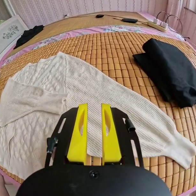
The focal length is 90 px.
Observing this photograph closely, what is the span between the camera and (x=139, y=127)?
0.197 meters

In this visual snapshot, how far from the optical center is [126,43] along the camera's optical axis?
39.5 cm

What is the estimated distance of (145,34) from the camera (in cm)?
45.7

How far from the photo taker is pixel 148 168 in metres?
0.146

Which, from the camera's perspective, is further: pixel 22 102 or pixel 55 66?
pixel 55 66

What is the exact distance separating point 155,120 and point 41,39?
3.287 feet

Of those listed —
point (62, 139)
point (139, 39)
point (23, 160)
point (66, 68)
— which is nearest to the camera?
point (62, 139)

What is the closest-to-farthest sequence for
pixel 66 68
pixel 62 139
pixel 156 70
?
pixel 62 139 < pixel 156 70 < pixel 66 68

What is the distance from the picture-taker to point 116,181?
0.036 metres

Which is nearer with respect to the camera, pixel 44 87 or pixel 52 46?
pixel 44 87

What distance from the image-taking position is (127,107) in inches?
8.83

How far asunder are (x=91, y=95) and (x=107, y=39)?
1.221ft

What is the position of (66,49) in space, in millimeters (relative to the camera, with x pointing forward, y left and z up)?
(429, 165, 263)

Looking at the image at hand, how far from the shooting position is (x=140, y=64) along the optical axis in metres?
0.292

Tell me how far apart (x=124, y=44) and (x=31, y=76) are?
48.1 cm

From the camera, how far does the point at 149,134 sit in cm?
18.6

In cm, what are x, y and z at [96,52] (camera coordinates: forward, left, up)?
(37.2, 0.5, 20.1)

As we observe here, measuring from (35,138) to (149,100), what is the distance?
1.129 feet

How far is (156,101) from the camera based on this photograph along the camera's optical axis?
0.743 ft

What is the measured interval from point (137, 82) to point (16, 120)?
1.462 feet

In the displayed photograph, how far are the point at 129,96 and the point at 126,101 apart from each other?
0.019m

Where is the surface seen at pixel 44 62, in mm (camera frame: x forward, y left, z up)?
(388, 273, 187)

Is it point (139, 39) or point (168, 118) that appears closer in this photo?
point (168, 118)
